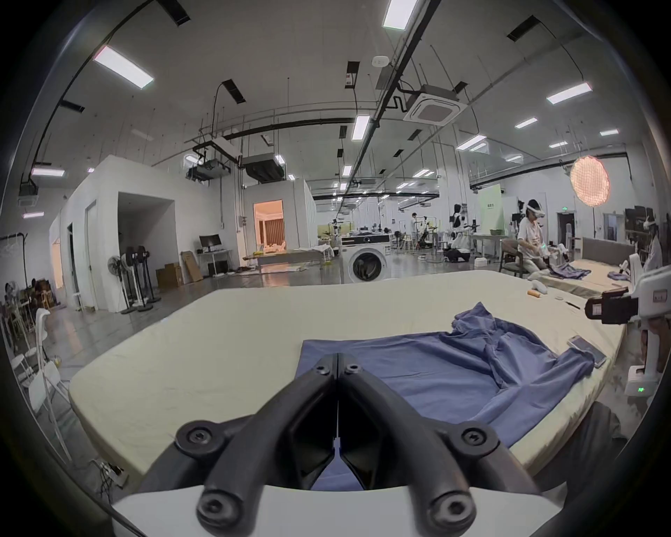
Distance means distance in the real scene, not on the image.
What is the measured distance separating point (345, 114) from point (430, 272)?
19.216 ft

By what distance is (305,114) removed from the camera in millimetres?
5348

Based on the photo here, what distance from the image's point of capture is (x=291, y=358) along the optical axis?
0.466 meters

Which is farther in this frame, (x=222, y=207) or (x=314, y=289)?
(x=222, y=207)

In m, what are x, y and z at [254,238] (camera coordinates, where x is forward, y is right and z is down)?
(6.919, -3.044, -1.115)

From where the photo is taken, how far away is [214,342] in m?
0.531

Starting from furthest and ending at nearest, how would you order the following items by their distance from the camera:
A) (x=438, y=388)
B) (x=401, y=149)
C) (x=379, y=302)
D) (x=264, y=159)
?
(x=401, y=149), (x=264, y=159), (x=379, y=302), (x=438, y=388)

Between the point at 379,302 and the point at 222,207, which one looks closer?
the point at 379,302

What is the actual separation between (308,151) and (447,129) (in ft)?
20.952

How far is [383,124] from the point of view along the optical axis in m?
6.439

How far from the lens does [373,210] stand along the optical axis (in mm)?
8506

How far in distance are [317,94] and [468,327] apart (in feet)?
22.238

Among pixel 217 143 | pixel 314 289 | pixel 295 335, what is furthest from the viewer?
pixel 217 143

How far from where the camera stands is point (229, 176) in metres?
5.865

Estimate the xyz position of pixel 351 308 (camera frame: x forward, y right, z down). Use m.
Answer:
(0.786, 0.062, 0.161)

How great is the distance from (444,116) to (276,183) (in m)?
5.869

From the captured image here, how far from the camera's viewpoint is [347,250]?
227.8 cm

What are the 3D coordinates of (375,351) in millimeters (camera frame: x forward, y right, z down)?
(469, 99, 210)

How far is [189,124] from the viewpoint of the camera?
169.27 inches

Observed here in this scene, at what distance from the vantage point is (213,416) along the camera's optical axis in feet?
0.832

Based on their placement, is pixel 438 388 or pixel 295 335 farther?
pixel 295 335

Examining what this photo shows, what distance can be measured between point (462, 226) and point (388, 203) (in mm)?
4519

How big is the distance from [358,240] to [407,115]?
10.404ft
